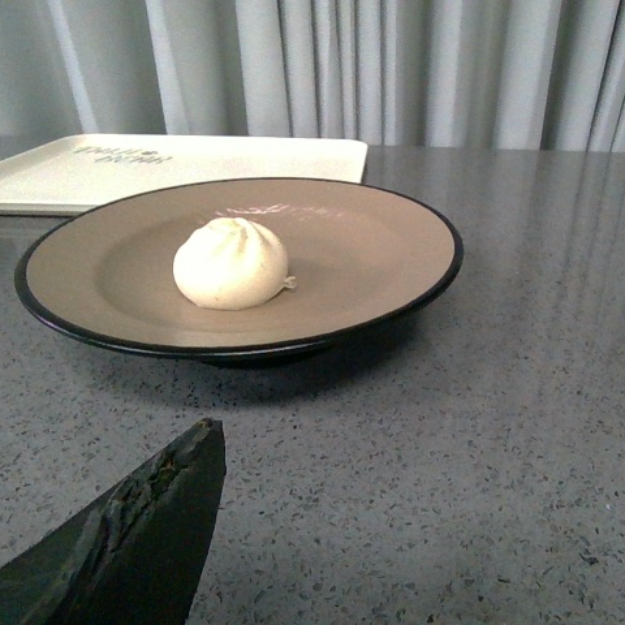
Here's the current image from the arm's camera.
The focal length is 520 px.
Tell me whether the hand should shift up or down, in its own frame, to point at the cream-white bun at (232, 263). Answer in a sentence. In the gripper frame, the vertical direction toward the cream-white bun at (232, 263) is down.
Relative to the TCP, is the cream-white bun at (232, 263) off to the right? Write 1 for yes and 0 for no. 0
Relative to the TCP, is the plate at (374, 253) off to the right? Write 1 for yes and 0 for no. 0
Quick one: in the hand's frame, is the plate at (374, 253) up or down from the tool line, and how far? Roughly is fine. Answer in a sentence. The gripper's vertical error to the plate at (374, 253), expressed in its own frame, is 0.05 m down.
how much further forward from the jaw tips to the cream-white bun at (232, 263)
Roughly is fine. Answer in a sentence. Measured along the approach axis, the fingertips are short of the cream-white bun at (232, 263) by 0.15 m.
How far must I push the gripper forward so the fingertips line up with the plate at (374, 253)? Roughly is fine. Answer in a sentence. Moving straight along its axis, the tool tip reaches the level of the plate at (374, 253) after 0.22 m.
